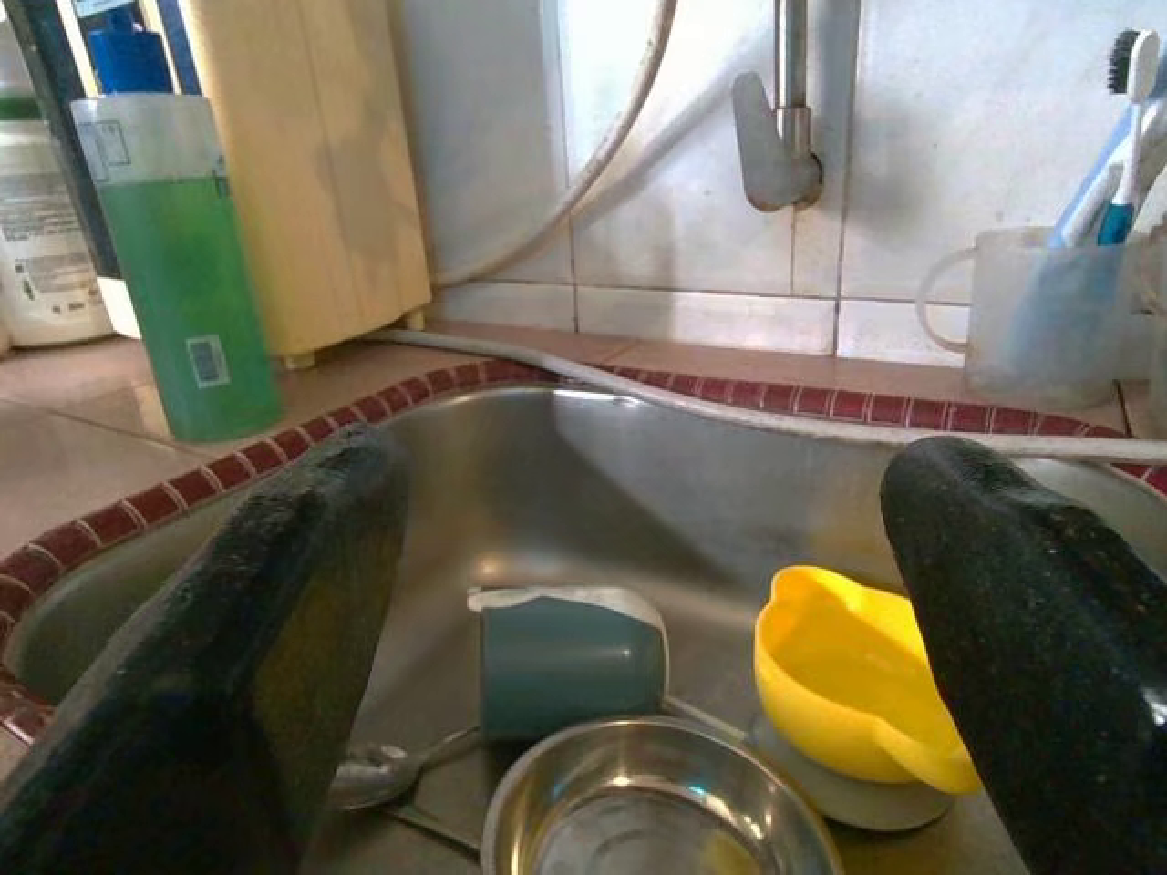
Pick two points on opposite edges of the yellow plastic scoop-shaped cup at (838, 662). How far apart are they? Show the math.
Physical size: about 12.3 cm
Edge pixels: (801, 566), (886, 785)
Apparent size = sqrt((886 - 801)^2 + (785 - 566)^2) = 235 px
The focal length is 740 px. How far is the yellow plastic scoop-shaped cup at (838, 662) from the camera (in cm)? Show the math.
Depth = focal length * physical size / apparent size = 740 * 12.3 / 235 = 38.7 cm
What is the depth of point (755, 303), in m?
0.492
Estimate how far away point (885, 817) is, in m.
0.333
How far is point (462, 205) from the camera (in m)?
0.587
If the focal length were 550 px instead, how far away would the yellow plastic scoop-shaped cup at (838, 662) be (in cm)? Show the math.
Depth = focal length * physical size / apparent size = 550 * 12.3 / 235 = 28.8 cm
